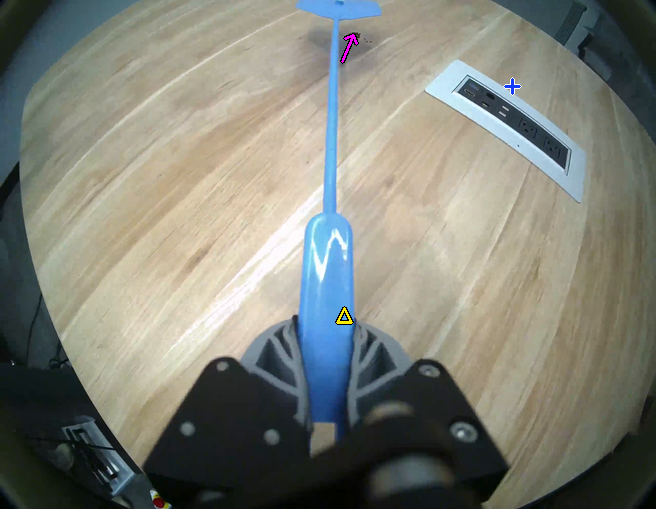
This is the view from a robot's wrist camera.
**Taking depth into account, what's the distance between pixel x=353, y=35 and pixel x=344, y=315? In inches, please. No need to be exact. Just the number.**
17

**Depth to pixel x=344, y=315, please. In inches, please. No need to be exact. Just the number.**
4

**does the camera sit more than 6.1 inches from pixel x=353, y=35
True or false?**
true

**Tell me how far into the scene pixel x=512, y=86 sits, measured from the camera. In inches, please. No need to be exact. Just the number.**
13

